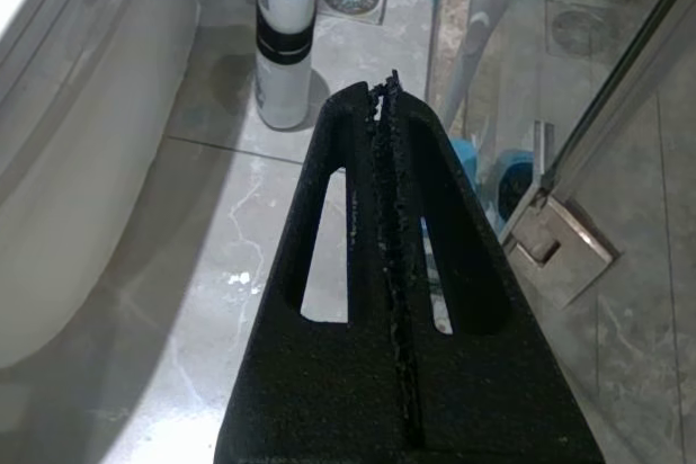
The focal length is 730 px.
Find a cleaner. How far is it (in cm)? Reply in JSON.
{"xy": [286, 30], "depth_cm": 70.9}
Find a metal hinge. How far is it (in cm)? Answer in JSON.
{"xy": [554, 246], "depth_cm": 47.6}
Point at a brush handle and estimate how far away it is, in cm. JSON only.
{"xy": [488, 9], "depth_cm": 46.2}
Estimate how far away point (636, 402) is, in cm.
67.9
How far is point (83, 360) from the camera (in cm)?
70.1
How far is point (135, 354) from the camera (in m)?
0.707
